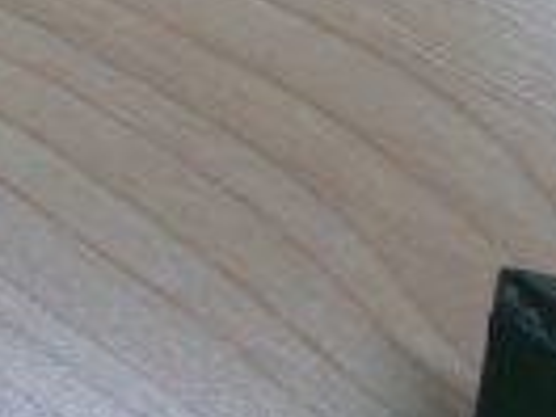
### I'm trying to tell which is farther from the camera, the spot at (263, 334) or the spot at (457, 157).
spot at (457, 157)

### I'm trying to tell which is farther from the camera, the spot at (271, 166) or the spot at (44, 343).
spot at (271, 166)

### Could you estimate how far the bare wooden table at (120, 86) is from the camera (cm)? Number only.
13

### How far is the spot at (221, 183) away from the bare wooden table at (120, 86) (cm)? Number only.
2

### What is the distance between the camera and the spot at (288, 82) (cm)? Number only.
14

